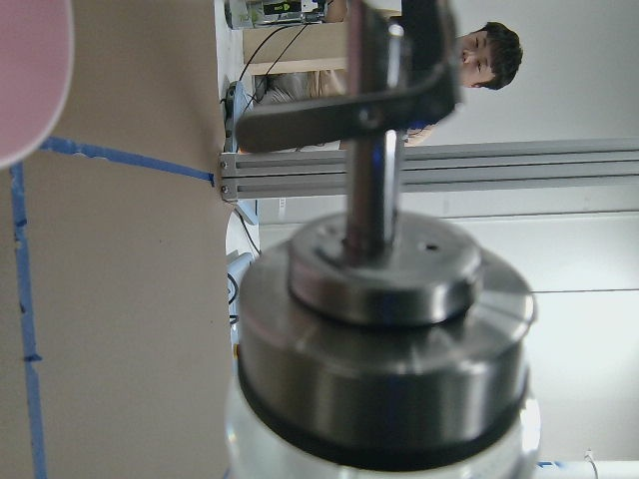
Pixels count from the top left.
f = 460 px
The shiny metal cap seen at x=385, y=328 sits 0.13m from the camera.
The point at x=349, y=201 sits 0.15m from the camera.
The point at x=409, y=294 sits 0.13m from the camera.
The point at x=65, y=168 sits 0.31m from the camera.
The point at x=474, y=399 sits 0.13m from the camera.
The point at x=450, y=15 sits 0.15m from the camera.
